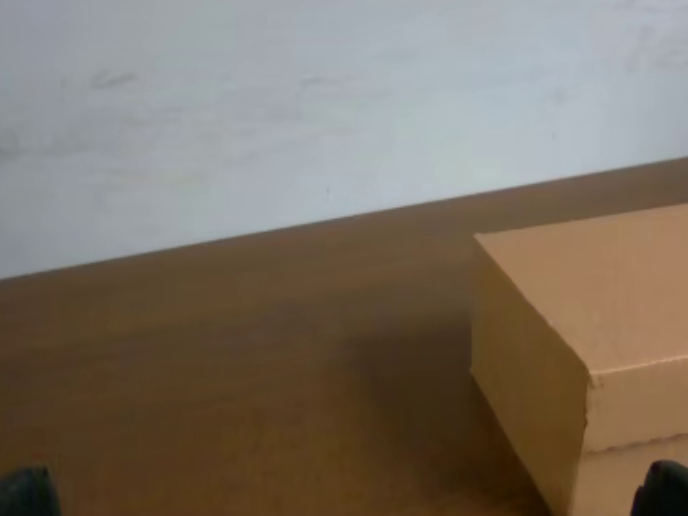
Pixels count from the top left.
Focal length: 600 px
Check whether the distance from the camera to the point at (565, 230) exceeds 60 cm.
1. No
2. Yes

1

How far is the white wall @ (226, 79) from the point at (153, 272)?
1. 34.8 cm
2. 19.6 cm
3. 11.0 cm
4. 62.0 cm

2

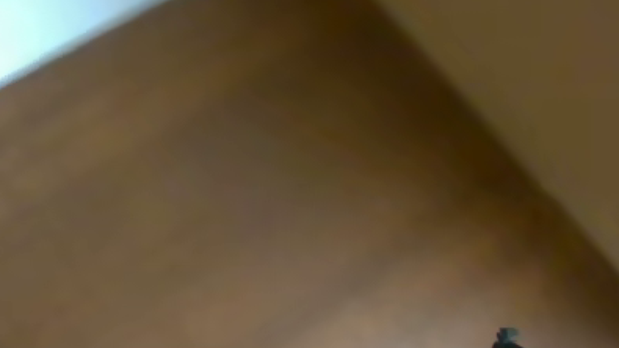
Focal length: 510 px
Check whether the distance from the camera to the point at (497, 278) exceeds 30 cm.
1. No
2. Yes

2

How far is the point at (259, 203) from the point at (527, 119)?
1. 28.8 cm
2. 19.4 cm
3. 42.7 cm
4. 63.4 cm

1

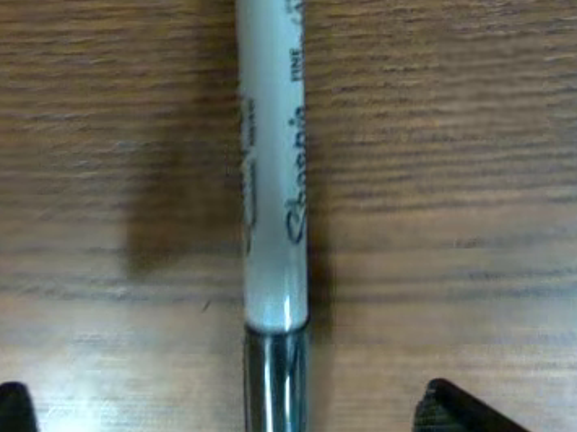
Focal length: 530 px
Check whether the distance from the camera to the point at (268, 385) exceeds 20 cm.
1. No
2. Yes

1

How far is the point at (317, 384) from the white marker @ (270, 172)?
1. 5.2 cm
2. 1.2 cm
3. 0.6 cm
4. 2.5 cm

1

